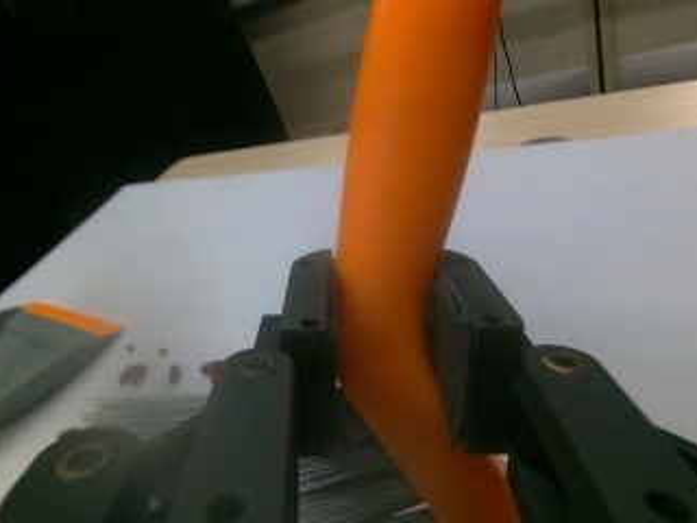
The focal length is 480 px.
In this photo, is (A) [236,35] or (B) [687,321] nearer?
(B) [687,321]

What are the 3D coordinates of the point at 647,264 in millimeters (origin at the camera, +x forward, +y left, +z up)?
(233, -146, -2)

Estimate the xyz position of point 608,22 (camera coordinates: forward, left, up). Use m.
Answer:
(1.203, -0.657, 0.604)

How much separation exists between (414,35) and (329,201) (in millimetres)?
328

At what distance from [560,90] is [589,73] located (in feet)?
0.261

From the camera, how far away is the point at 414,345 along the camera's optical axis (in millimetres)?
88

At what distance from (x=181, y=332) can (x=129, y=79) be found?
133.7 cm

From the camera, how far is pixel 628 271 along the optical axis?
0.235 metres

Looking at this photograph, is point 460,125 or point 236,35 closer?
point 460,125

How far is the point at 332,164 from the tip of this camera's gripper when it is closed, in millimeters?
353

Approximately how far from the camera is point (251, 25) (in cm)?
153.4

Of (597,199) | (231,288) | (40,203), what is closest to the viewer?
(597,199)

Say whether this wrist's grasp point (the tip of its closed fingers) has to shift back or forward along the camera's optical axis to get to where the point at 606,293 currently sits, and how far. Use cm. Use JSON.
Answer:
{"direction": "forward", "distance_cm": 11.8}

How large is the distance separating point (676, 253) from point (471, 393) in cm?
21.2

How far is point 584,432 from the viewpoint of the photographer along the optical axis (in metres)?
0.055

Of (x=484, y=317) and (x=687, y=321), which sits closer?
(x=484, y=317)

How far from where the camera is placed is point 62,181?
1226 millimetres

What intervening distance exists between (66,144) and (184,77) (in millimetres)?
383

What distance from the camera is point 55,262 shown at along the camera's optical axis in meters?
0.543

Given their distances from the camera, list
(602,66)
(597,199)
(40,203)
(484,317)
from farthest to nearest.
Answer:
(602,66) > (40,203) > (597,199) > (484,317)

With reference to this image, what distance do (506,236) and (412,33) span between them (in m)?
0.229

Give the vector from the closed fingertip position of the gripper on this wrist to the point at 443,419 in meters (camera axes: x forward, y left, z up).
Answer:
(-0.025, -0.011, -0.023)

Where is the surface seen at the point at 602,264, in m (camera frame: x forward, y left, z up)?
(0.244, -0.130, -0.002)

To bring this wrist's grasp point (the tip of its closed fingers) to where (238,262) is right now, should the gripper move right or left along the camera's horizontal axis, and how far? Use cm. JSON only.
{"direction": "left", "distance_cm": 9.6}

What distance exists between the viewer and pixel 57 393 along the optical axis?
34.3cm

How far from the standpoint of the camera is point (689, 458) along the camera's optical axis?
0.204 feet

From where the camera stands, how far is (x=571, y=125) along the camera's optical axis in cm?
38.0
